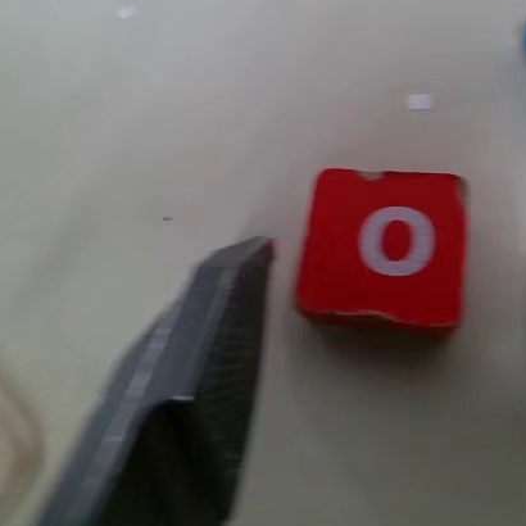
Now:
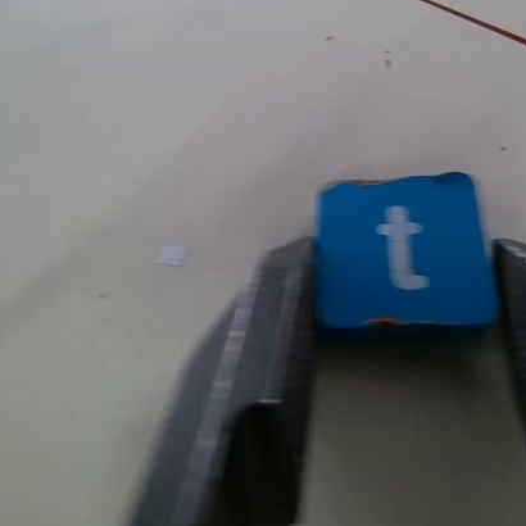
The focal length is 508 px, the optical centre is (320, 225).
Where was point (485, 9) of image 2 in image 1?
out of view
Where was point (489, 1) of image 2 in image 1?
out of view
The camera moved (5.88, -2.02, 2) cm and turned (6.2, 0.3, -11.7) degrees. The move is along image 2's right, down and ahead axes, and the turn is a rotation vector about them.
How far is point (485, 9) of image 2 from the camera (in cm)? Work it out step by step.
Match in image 1: out of view, so can't triangulate
Depth by eye ~ 15.5 cm
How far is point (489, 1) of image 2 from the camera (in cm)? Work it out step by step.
Match in image 1: out of view, so can't triangulate
Depth by eye ~ 15.7 cm
